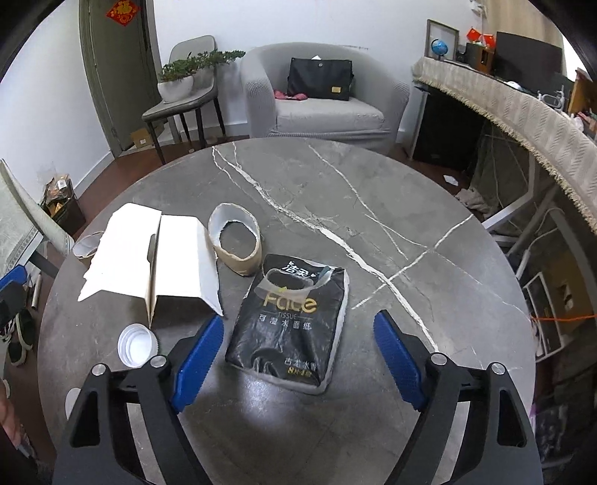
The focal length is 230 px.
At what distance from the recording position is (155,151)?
59.04 inches

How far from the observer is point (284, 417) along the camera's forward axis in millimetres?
98

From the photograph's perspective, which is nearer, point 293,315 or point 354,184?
point 293,315

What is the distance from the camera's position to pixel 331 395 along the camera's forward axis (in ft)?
0.347

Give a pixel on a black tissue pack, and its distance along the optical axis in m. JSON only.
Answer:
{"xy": [295, 299], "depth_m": 0.119}

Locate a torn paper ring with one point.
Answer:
(235, 239)

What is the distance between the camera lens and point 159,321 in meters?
0.132

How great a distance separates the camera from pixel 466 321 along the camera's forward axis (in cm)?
12.5

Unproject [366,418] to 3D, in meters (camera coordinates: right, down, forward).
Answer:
(0.037, 0.090, 0.096)

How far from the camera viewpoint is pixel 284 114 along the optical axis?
2.556ft

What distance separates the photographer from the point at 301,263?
0.453 ft

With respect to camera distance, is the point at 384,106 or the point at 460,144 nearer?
the point at 384,106

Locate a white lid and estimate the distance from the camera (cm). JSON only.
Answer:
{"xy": [136, 343], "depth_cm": 11.5}

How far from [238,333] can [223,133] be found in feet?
5.375

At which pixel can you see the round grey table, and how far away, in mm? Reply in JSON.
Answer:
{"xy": [373, 209], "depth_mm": 196}

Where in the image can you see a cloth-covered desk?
[522, 112]

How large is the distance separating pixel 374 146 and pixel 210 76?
1.064m

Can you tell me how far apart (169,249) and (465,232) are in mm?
246

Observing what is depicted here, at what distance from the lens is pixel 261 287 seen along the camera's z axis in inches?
5.03

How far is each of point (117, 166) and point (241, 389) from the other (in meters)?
2.234

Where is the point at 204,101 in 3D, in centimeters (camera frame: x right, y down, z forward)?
(-49.9, -79.9, 95.6)

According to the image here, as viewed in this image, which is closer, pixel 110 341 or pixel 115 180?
pixel 110 341
